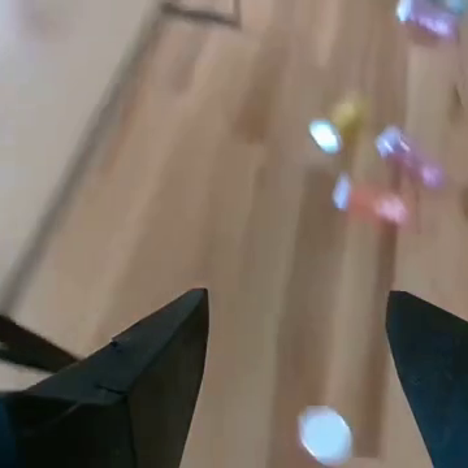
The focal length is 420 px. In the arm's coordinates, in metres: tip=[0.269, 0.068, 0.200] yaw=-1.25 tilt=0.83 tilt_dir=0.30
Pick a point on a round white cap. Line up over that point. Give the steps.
Round white cap: at (324, 428)
Going straight down, the gripper lands at: (274, 404)
Offset right in the image ~ 0.035 m
Offset up in the image ~ -0.016 m
Image right, in the arm's axes = (cos(yaw), sin(yaw)) = (cos(-1.25), sin(-1.25)) = (0.315, -0.949)
Image up, in the arm's axes = (-sin(yaw), cos(yaw)) = (0.949, 0.315)
Move = offset right * image right + offset up * image up = 0.035 * (0.315, -0.949) + (-0.016) * (0.949, 0.315) = (-0.004, -0.038) m
New position = tip + move = (0.269, 0.068) + (-0.004, -0.038) = (0.265, 0.030) m
Distance to move = sqrt((-0.004)**2 + (-0.038)**2) = 0.038 m
Already lined up (within 0.02 m)? 0.038 >= 0.02, so no
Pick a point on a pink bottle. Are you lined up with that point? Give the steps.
Pink bottle: at (397, 150)
Going straight down, the gripper lands at: (274, 404)
Offset right in the image ~ 0.117 m
Offset up in the image ~ 0.227 m
Image right, in the arm's axes = (cos(yaw), sin(yaw)) = (cos(-1.25), sin(-1.25)) = (0.315, -0.949)
Image up, in the arm's axes = (-sin(yaw), cos(yaw)) = (0.949, 0.315)
Move = offset right * image right + offset up * image up = 0.117 * (0.315, -0.949) + 0.227 * (0.949, 0.315) = (0.252, -0.040) m
New position = tip + move = (0.269, 0.068) + (0.252, -0.040) = (0.521, 0.028) m
Distance to move = sqrt(0.252**2 + (-0.040)**2) = 0.255 m
Lined up (within 0.02 m)? 0.255 >= 0.02, so no
